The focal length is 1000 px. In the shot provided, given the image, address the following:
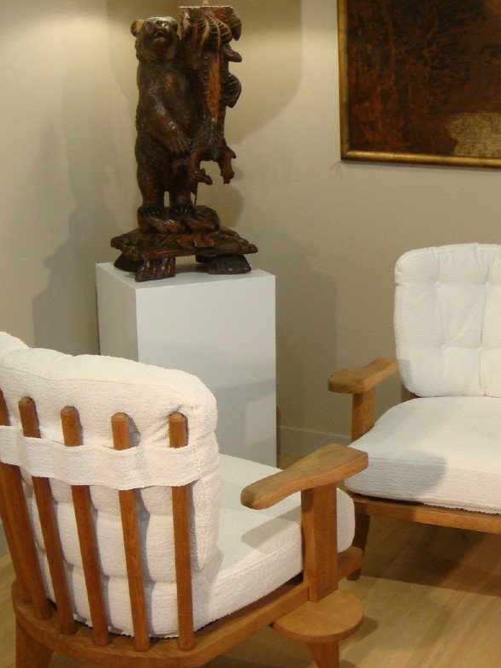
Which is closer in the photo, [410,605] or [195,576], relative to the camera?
[195,576]

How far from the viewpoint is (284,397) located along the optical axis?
151 inches

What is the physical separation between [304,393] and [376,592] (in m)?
1.14

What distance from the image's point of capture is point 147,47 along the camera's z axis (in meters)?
2.87

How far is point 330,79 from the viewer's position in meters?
3.45

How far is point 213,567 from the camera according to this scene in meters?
2.03

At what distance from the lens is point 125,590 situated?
1987 millimetres

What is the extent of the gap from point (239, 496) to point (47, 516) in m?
0.47

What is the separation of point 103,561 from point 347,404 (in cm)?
187

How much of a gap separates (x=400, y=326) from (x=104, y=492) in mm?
1432

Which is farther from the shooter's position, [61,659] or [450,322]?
[450,322]

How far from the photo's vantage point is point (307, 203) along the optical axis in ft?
11.8

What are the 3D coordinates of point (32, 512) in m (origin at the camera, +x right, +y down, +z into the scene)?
(-0.45, 0.37, 2.07)

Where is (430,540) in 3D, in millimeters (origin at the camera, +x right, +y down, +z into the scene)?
(562, 646, 3089)

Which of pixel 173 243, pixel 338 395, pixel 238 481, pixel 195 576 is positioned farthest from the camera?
pixel 338 395

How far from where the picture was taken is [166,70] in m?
2.91

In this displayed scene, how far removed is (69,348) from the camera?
3331 mm

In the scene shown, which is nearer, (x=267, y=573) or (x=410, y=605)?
(x=267, y=573)

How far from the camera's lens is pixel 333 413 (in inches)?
148

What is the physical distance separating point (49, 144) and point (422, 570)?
1712mm

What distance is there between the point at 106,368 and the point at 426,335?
1.46m

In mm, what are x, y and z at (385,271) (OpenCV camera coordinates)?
(474, -219, 3531)

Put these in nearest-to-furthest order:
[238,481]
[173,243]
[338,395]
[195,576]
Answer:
1. [195,576]
2. [238,481]
3. [173,243]
4. [338,395]
